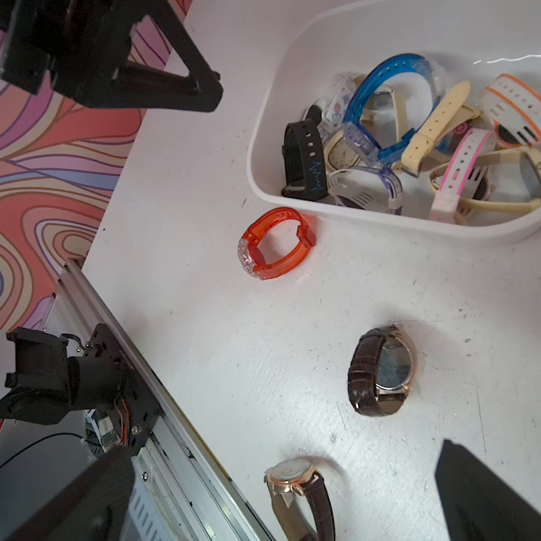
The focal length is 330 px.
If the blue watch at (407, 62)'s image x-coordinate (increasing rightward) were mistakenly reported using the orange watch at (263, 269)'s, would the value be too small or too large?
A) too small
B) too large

A

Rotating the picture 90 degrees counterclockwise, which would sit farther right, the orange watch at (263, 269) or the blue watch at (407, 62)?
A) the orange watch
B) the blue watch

A

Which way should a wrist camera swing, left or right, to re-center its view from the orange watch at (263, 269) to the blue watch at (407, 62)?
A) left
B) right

B

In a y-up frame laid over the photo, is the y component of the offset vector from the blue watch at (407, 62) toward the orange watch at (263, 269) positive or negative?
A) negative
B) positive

A

